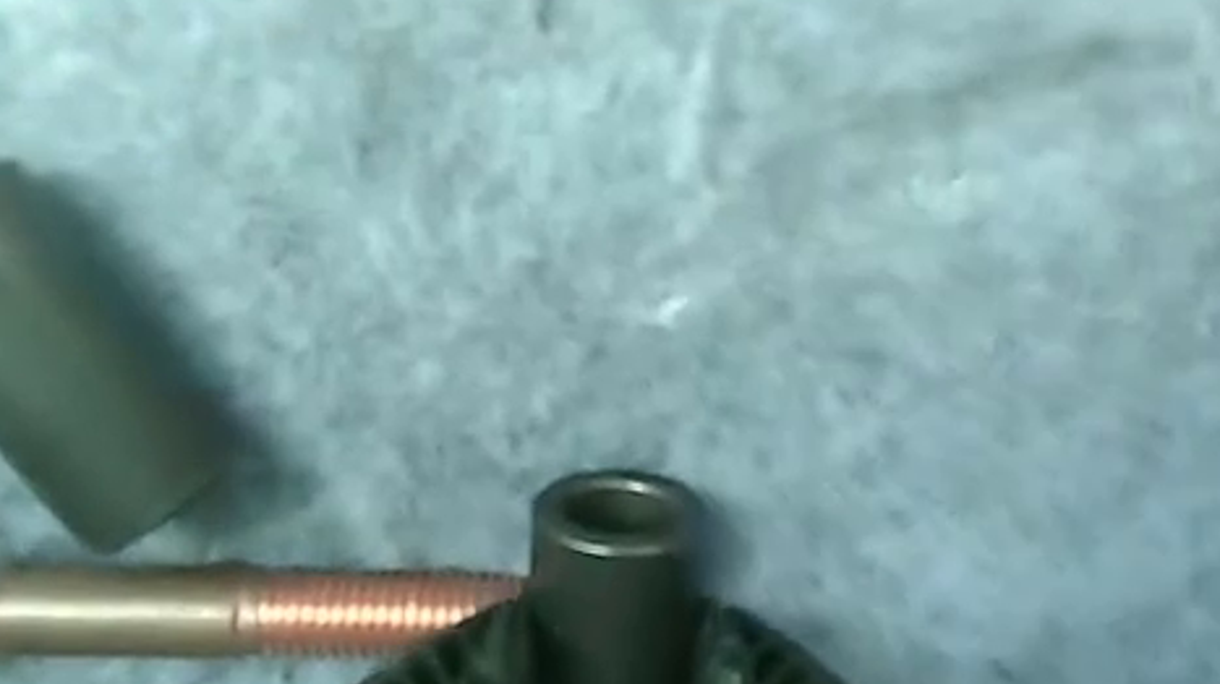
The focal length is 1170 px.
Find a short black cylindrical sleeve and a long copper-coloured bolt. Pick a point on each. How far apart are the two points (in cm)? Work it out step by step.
Short black cylindrical sleeve: pixel (615, 578), depth ≈ 10.7 cm
Long copper-coloured bolt: pixel (158, 612), depth ≈ 11.5 cm
Gap across the image ≈ 4.5 cm
Depth gap = 11.5 − 10.7 = 0.8 cm
Total distance = √(gap across the image² + depth gap²) = √(4.5² + 0.8²) = 4.6 cm
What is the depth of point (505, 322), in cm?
10.7
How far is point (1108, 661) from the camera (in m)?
0.12
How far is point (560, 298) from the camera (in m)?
0.11
